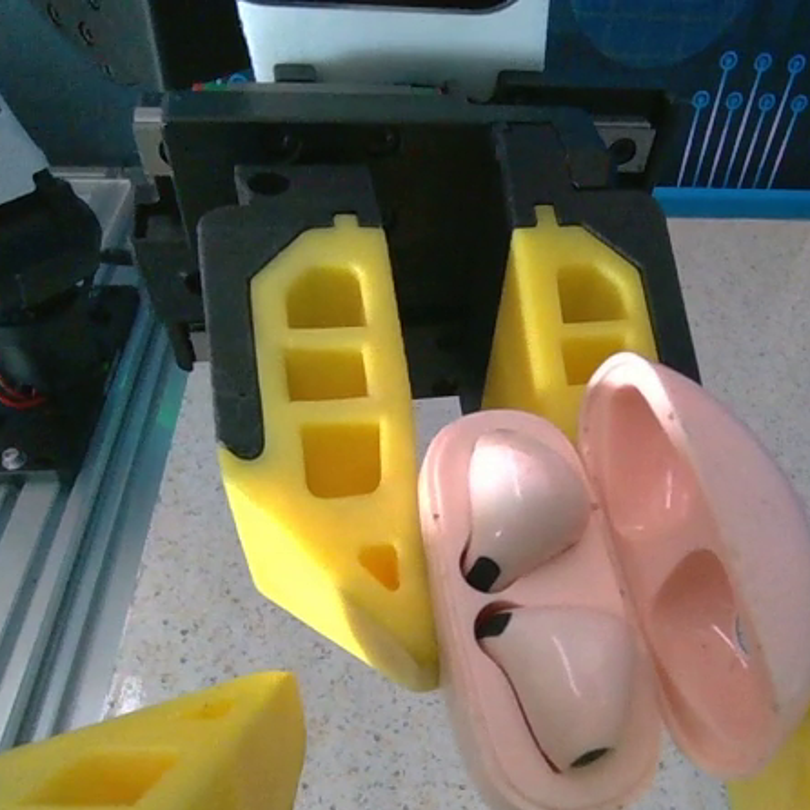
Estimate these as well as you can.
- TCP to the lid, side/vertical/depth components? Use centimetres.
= right 2; up 3; back 1
